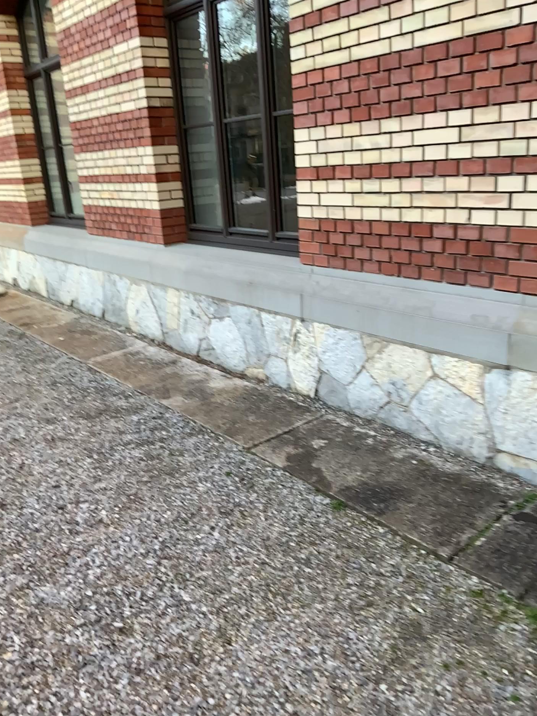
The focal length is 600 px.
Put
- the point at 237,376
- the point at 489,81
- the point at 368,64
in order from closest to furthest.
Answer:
1. the point at 489,81
2. the point at 368,64
3. the point at 237,376

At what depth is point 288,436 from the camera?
11.0 feet

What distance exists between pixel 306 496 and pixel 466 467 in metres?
0.77

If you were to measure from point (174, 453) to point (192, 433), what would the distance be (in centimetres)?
25

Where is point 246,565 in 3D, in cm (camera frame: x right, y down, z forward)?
(-9, 81, 236)

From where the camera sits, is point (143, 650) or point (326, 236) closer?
point (143, 650)

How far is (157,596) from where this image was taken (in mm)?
2235

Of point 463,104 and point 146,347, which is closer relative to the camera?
point 463,104

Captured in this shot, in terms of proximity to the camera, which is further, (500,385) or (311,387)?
(311,387)

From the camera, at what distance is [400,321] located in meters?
3.10

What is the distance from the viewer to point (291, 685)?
1.82 metres

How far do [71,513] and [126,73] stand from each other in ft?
11.6

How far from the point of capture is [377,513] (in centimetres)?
261

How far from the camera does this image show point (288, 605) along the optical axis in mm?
2137

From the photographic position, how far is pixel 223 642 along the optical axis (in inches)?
78.5

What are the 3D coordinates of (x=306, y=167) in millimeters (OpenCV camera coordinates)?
(214, -1079, 3412)

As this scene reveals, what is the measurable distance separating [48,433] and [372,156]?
2455 millimetres

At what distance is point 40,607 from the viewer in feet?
7.34

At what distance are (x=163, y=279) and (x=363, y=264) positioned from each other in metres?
1.97

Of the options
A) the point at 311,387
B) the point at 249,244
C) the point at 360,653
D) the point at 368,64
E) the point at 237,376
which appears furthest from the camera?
the point at 249,244

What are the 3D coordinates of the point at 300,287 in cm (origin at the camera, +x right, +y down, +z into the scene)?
(20, -43, 369)

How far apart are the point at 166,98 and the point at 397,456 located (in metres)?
3.34

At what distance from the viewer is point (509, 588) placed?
7.01 feet
